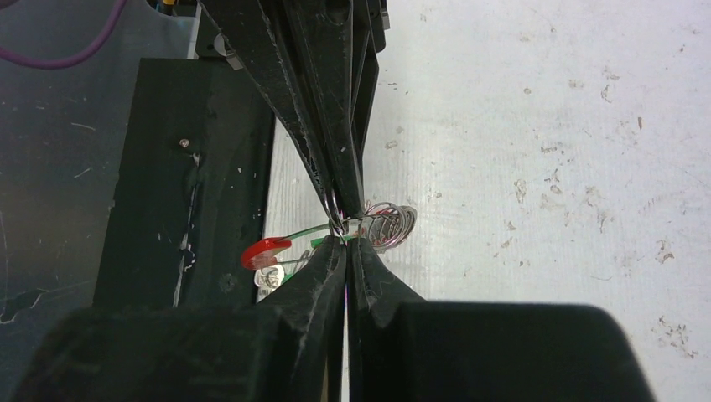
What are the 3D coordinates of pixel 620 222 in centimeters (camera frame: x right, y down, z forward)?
(23.8, 2.0, 32.0)

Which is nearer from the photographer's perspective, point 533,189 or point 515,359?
point 515,359

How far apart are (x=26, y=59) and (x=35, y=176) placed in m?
0.123

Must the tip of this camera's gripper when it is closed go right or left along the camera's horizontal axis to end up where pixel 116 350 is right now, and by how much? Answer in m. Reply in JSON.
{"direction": "left", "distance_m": 0.018}

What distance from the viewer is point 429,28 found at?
1.197 ft

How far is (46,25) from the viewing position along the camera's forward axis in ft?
1.185

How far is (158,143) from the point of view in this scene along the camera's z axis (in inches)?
13.09

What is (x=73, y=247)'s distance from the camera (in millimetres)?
311

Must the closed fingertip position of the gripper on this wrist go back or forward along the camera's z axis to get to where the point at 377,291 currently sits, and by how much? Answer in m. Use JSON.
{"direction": "back", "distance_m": 0.062}

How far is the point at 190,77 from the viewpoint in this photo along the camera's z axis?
34.8 centimetres

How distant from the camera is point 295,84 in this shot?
12.6 cm

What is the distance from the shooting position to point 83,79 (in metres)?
0.348

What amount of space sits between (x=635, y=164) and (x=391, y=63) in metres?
0.246

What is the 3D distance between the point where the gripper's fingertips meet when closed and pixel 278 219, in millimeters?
180

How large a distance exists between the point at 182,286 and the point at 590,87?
42.0cm

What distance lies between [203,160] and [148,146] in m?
0.053

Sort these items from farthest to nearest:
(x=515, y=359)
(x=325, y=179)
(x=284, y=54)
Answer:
(x=325, y=179), (x=284, y=54), (x=515, y=359)

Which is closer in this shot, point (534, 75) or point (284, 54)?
point (284, 54)

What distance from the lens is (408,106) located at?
0.345 m

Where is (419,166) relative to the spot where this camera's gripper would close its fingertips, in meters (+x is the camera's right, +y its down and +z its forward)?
(0.064, -0.049, 0.182)

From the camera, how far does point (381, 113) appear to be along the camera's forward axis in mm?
343

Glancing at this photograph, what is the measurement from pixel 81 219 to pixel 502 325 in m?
0.379

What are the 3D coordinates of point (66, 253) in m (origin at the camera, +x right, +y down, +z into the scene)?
(-0.246, 0.046, 0.309)

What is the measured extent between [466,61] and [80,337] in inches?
15.04

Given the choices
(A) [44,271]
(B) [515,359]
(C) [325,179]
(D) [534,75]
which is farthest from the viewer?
(D) [534,75]

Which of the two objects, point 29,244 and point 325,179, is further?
point 29,244

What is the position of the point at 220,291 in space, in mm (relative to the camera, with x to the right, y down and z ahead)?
(-111, 76, 304)
